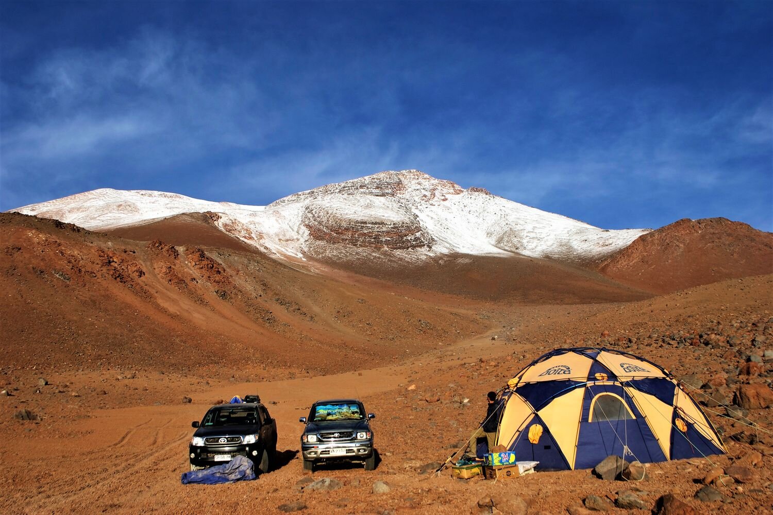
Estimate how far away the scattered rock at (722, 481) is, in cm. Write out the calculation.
Edge pixels: (712, 483), (735, 481)
Actual span ≈ 31.5 cm
Apparent span = √((735 − 712)² + (483 − 481)²) = 23 px
Focal length ≈ 510 px
Distance = focal length × actual span ÷ apparent span = 510 × 31.5 ÷ 23 = 698.5 cm
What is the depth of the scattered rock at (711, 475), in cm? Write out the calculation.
Edge pixels: (702, 484), (722, 468)
Actual span ≈ 36.4 cm
Apparent span = √((722 − 702)² + (484 − 468)²) = 26 px
Distance = focal length × actual span ÷ apparent span = 510 × 36.4 ÷ 26 = 714.0 cm
